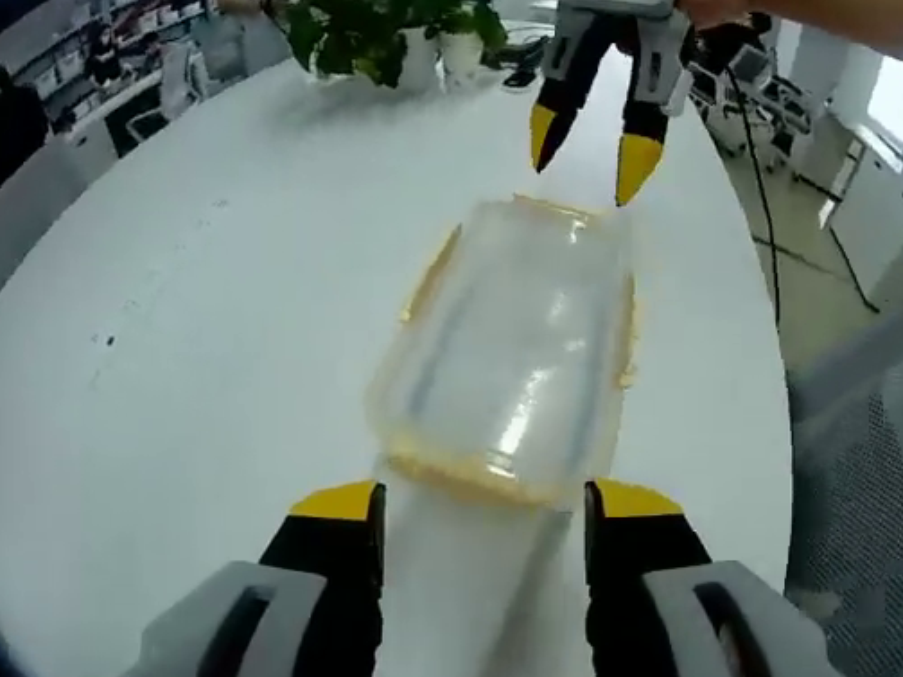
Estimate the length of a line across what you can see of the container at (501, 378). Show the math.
True size: about 16.0 cm
Opposite edges: (401, 333), (626, 368)
Size in the image = sqrt((626 - 401)^2 + (368 - 333)^2) = 228 px
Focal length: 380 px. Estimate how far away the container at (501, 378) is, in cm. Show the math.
Distance from the camera = focal length * true size / size in the image = 380 * 16.0 / 228 = 26.7 cm
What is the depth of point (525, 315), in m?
0.280
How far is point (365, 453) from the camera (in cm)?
20.2
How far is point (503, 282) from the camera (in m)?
0.299
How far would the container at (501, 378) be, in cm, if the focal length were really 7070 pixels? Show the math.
Distance from the camera = focal length * true size / size in the image = 7070 * 16.0 / 228 = 496.1 cm
